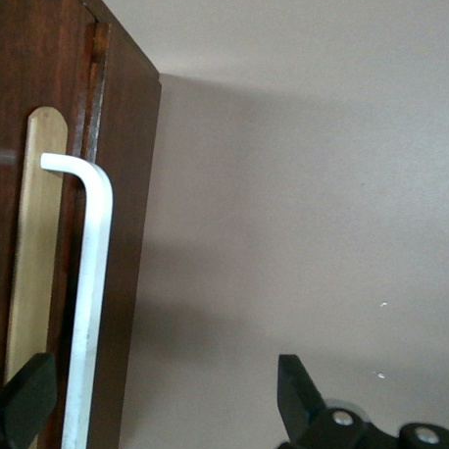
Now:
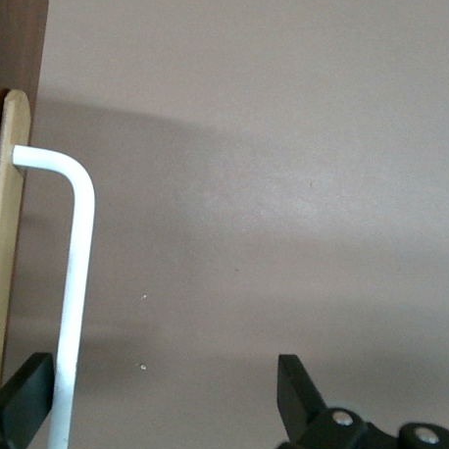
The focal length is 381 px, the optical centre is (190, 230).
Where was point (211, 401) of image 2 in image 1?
out of view
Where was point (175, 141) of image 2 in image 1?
[424, 139]
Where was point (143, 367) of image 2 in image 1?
[381, 375]
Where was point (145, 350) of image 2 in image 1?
[384, 359]
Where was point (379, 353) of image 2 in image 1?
out of view
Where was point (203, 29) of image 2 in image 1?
out of view
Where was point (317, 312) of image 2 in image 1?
out of view
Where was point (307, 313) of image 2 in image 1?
out of view
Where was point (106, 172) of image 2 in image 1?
[345, 176]
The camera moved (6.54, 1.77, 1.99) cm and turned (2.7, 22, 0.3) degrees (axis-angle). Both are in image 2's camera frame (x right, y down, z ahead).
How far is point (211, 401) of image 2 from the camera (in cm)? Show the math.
Same point in image 1: out of view, so can't triangulate
Depth by eye ≈ 30.3 cm
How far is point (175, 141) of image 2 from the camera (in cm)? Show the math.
Same point in image 1: (424, 139)
Lens distortion: small
With the camera's turn undone = (424, 139) rotated by (-2.7, -22, -0.3) degrees = (253, 168)
Shift in x = 253 − 175 = 78 px
Pixels from centre = 253 − 190 = 63 px
Depth = (focal length × move right − pixels from centre × move ahead) ÷ shift = (381 × 6.54 − 63 × 1.99) ÷ 78 = (2491.74 − 125.37) ÷ 78 = 2366.37 ÷ 78 = 30.3 cm
